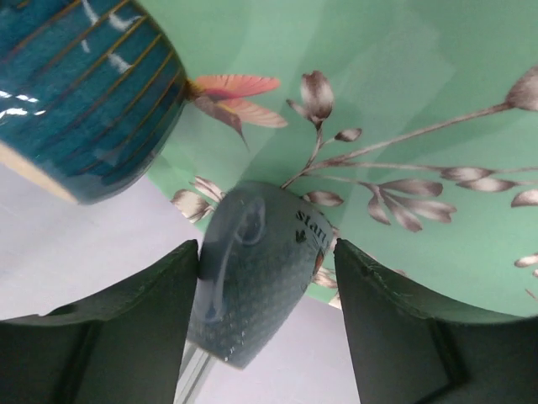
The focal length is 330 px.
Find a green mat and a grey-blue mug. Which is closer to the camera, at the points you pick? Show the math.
Green mat: pixel (403, 76), depth ~ 8.7 cm
Grey-blue mug: pixel (253, 287), depth ~ 15.3 cm
Depths: 8.7 < 15.3
Closer to the camera: green mat
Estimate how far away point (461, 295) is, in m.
0.18
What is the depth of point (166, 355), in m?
0.10
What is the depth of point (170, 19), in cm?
10.9
